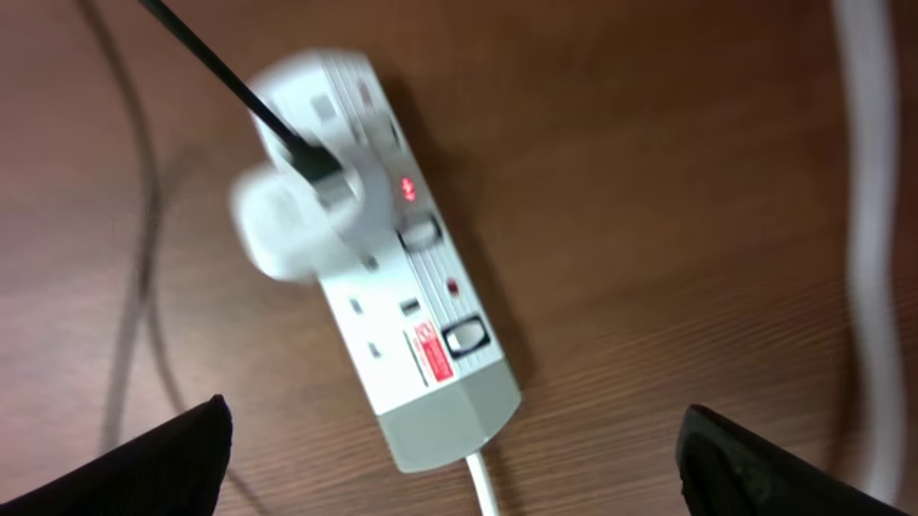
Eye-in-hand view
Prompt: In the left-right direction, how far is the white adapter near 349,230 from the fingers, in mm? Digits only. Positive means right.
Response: -44

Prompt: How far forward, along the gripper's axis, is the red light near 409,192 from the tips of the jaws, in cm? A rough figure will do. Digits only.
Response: 15

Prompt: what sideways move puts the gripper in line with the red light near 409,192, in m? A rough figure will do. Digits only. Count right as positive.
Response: -0.02

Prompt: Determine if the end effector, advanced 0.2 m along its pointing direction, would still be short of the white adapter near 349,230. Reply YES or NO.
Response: NO.

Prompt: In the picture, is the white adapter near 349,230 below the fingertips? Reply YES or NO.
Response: NO.

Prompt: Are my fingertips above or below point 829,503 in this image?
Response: Above.

